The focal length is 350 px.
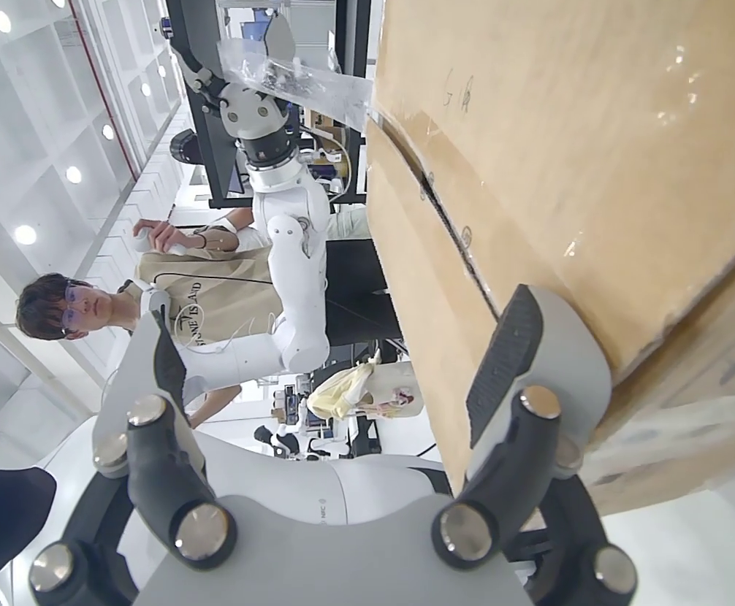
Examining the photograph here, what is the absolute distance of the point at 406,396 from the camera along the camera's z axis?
1493mm

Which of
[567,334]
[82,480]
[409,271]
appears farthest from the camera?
[82,480]

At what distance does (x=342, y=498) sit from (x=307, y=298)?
305mm

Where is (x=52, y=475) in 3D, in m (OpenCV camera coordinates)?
(-0.404, 0.224, 0.433)

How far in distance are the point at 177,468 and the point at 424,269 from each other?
0.178m

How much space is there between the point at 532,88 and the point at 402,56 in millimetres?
149

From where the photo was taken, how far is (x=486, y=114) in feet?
0.464

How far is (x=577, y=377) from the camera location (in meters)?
0.084

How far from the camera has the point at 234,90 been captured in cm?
36.6

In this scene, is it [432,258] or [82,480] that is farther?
[82,480]

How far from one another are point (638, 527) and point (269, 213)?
50.3 centimetres

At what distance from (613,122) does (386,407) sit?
4.860 feet

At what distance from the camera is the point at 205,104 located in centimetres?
37.7

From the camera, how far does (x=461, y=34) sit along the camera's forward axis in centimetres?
15.1

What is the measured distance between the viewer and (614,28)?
82 mm

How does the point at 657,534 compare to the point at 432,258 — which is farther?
the point at 657,534

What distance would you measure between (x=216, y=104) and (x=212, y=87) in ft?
0.061

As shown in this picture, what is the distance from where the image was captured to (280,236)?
493 mm

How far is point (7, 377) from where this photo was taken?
121.70 inches

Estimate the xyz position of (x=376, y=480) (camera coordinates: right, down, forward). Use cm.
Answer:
(1.1, 28.8, 59.3)

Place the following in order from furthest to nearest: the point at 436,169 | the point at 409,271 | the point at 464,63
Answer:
the point at 409,271 → the point at 436,169 → the point at 464,63

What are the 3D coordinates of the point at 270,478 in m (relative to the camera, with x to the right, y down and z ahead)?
(-0.148, 0.267, 0.545)

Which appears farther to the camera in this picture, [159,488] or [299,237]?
[299,237]
